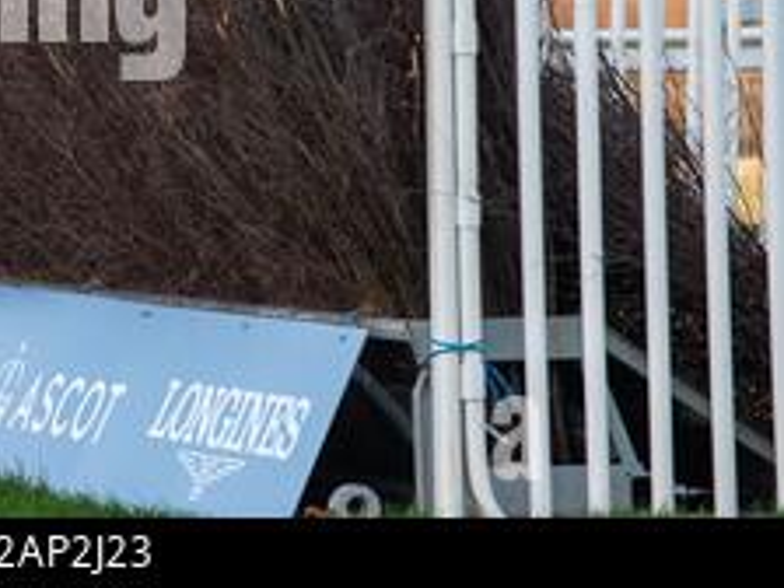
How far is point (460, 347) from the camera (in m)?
14.062
